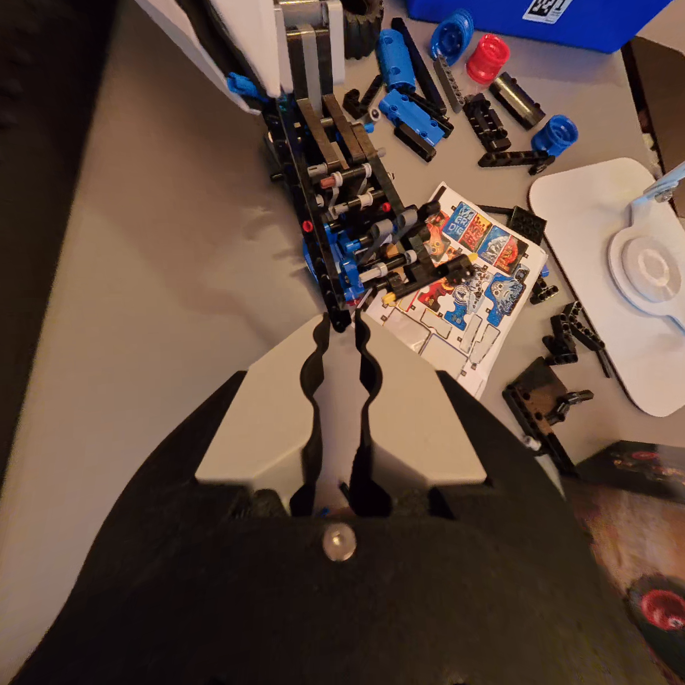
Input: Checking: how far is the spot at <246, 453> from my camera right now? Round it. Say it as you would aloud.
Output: seven centimetres
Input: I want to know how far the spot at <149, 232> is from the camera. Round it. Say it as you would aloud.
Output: eighteen centimetres
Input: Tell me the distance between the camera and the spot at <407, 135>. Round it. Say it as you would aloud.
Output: twenty-three centimetres
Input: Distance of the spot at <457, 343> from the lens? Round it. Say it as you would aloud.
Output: twenty-one centimetres
